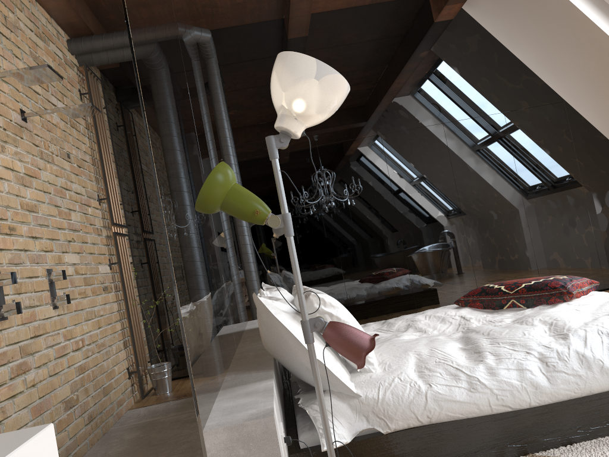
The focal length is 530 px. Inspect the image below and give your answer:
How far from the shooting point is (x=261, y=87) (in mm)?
5353

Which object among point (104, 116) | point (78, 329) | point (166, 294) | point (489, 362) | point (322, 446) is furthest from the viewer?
point (166, 294)

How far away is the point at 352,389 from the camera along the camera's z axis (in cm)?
205

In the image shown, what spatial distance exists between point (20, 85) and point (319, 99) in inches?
99.1

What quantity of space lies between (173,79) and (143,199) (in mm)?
3003

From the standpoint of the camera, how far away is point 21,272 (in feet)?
9.33

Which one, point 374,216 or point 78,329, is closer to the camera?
point 78,329

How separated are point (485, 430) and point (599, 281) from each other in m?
4.12

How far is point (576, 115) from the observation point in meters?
5.53

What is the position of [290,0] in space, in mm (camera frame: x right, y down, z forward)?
(-122, -1990, 4615)

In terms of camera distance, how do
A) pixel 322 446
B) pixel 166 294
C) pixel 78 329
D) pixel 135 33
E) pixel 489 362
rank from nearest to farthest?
1. pixel 135 33
2. pixel 322 446
3. pixel 489 362
4. pixel 78 329
5. pixel 166 294

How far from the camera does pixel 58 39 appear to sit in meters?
4.20

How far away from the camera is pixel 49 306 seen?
313 centimetres

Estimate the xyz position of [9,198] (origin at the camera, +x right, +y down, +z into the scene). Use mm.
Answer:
(-1605, -163, 2866)

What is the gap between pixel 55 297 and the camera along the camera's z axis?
3177 mm

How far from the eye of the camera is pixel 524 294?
122 inches

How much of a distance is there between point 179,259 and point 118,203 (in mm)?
3350

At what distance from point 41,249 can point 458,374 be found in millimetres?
2468

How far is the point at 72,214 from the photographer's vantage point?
3776mm

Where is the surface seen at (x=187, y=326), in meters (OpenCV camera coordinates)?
(-0.35, 0.29, 1.58)

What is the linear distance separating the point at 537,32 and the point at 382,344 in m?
3.94

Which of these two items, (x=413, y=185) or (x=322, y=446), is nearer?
(x=322, y=446)

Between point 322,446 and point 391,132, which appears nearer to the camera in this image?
point 322,446
